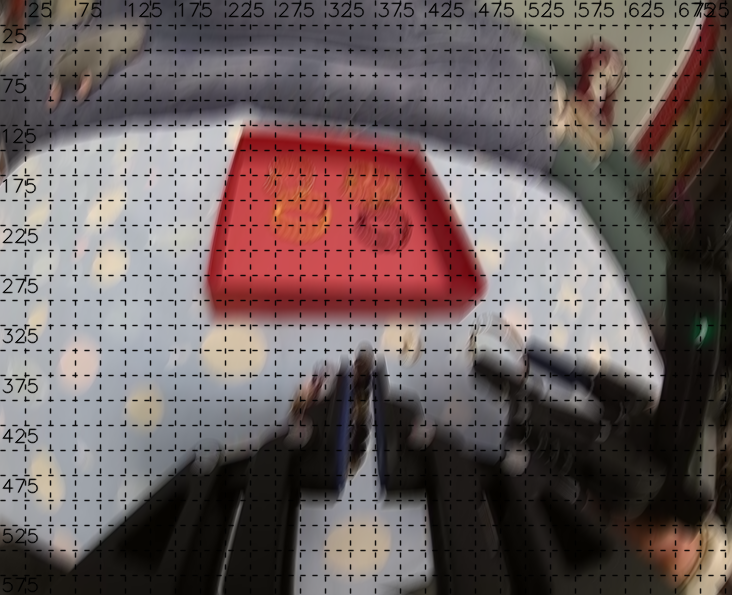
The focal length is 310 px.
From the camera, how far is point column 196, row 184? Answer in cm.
31.4cm
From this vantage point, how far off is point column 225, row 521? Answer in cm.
5.3cm
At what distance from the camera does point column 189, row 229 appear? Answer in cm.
27.8cm
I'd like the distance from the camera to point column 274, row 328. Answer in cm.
25.1cm
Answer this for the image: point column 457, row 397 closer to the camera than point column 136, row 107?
Yes
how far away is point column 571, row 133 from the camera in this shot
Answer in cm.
133.1cm
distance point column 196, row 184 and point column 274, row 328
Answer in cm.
21.8cm
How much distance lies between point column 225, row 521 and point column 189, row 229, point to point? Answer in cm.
29.9cm
